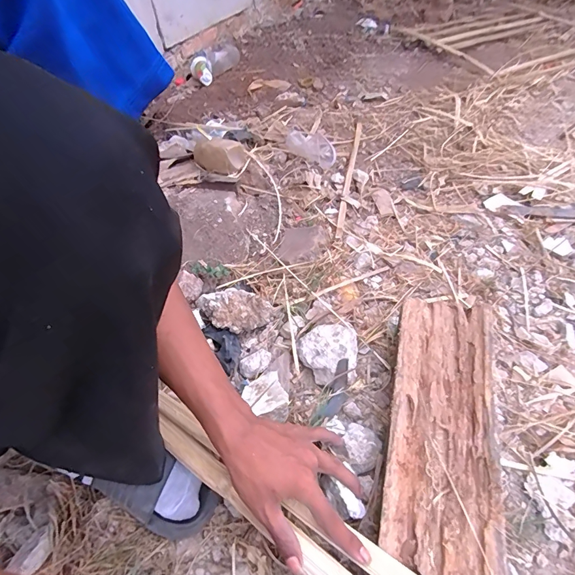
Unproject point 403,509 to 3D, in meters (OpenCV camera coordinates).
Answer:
(0.115, 0.219, 0.368)

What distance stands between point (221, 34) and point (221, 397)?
166.6cm

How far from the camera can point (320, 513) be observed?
0.34 metres

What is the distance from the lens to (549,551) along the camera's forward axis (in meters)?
0.39

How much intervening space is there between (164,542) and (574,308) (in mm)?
651

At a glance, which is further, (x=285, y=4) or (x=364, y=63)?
(x=285, y=4)

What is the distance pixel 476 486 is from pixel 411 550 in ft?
0.29

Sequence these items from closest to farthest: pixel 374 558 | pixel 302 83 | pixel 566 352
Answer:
pixel 374 558 < pixel 566 352 < pixel 302 83

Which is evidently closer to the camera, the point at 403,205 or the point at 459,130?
the point at 403,205

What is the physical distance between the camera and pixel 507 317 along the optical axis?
57.5 cm

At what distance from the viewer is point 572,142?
903 mm

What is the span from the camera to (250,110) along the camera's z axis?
3.839ft

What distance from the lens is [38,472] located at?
1.562 ft

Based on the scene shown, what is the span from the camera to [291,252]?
2.208 ft

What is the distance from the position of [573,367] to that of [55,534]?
67.9cm

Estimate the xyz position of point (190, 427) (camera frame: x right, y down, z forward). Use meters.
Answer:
(-0.112, 0.161, 0.429)

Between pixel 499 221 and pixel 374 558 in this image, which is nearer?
pixel 374 558

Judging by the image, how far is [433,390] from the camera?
1.409 feet

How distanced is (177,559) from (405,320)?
37.6 cm

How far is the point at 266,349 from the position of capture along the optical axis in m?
0.55

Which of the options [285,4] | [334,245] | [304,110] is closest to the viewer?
[334,245]

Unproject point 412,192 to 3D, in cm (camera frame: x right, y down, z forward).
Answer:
(27.2, -20.7, 80.9)

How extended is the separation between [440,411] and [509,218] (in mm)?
486
